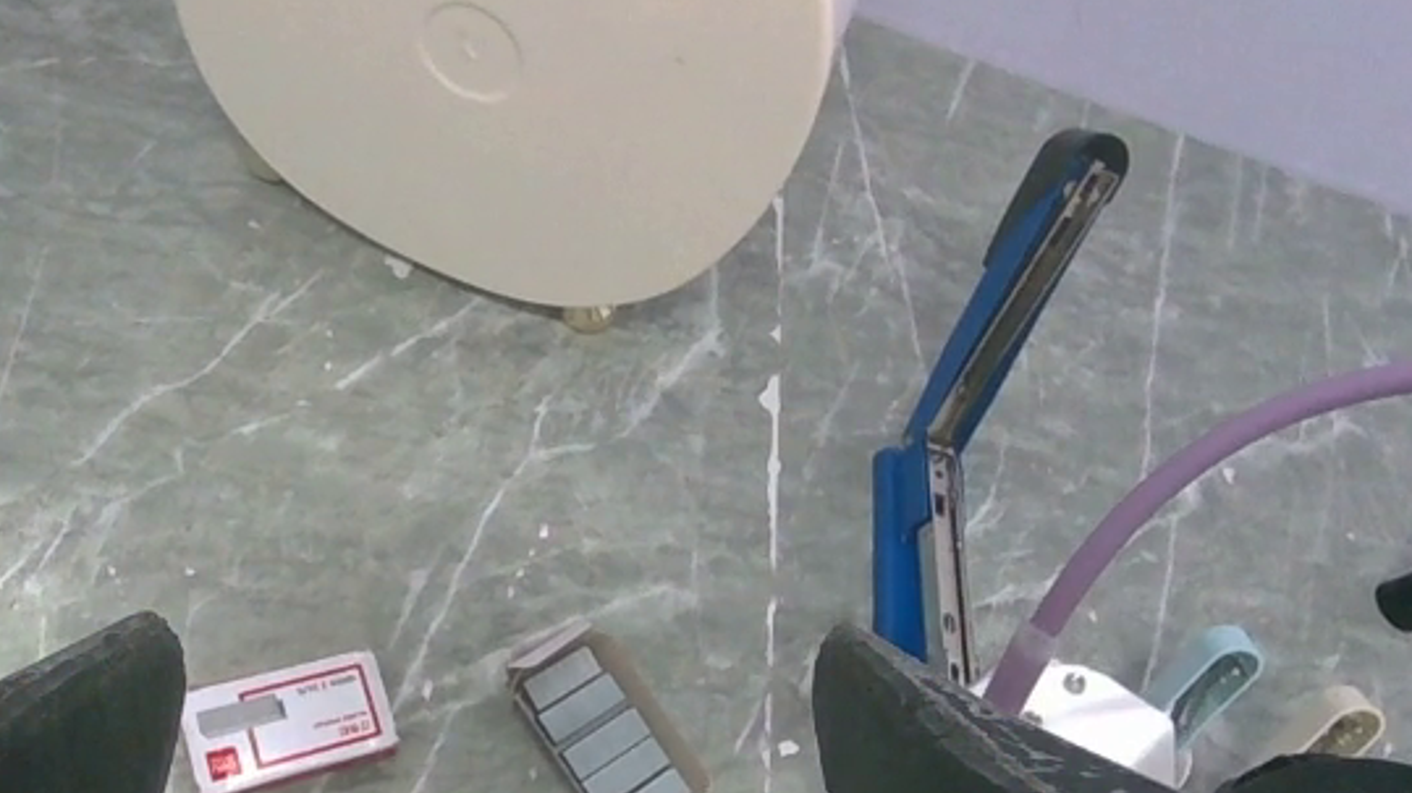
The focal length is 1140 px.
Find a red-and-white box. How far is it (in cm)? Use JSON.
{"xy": [292, 723], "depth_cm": 38.1}
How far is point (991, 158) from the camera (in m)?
0.64
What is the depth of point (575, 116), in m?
0.38
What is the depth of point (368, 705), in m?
0.39
